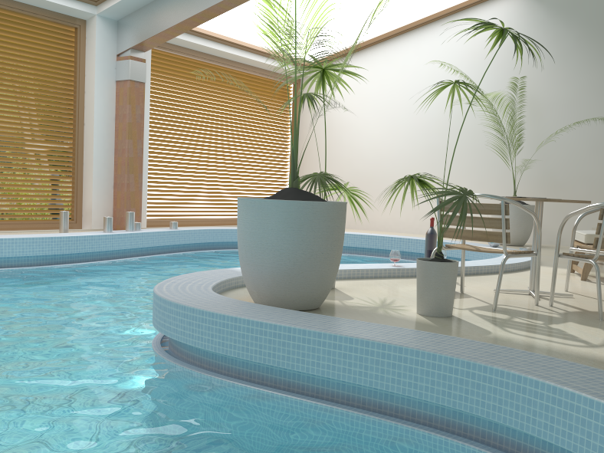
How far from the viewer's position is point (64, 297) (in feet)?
18.3

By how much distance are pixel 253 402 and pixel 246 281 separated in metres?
1.08

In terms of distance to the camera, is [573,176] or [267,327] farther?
[573,176]

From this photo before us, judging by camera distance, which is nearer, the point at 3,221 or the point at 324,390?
the point at 324,390

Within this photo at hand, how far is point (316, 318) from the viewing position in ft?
10.9

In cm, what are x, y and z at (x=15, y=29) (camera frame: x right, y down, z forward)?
(-386, -265, 914)

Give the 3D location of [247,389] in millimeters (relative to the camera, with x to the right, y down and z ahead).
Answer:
(-258, 780, 3221)

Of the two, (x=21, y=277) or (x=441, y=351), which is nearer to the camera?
(x=441, y=351)

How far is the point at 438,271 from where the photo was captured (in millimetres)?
3944

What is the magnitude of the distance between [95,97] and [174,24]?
5.16 feet

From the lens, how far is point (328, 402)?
3068 mm

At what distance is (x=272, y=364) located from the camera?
3.18 m

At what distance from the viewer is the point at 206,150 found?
12.4 metres

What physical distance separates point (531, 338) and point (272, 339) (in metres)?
1.35

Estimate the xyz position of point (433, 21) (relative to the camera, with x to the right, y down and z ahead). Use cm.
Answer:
(237, -369, 1244)

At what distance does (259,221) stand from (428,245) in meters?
2.68

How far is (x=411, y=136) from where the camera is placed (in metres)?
12.7

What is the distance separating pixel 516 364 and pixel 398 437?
21.2 inches

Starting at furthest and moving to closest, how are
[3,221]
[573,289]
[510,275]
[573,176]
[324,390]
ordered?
1. [573,176]
2. [3,221]
3. [510,275]
4. [573,289]
5. [324,390]

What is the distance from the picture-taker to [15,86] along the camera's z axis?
9169mm

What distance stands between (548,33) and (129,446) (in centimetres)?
1075

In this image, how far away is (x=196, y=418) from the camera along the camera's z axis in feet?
9.14

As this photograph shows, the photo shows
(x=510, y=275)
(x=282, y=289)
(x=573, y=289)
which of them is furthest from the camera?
(x=510, y=275)
